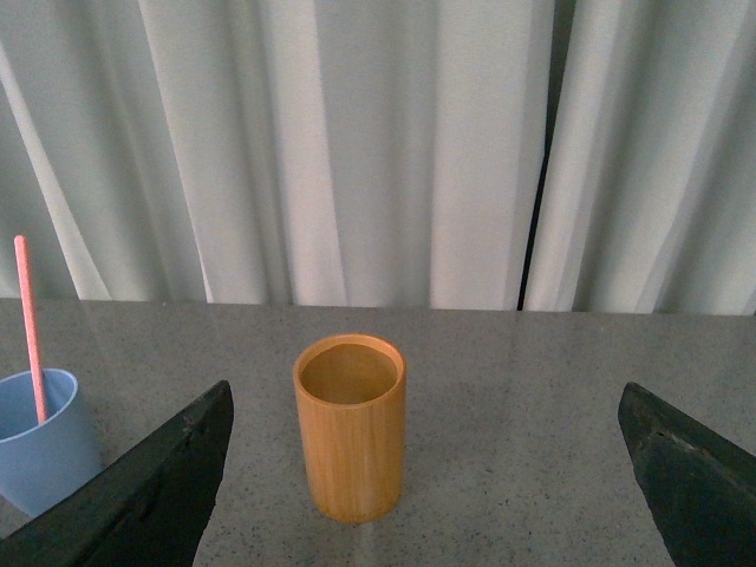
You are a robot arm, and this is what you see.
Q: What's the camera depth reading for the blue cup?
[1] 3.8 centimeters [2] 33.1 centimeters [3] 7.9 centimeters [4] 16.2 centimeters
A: [2]
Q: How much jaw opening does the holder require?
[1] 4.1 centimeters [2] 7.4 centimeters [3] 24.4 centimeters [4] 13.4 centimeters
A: [2]
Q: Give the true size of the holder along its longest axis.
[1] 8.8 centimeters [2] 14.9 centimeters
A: [2]
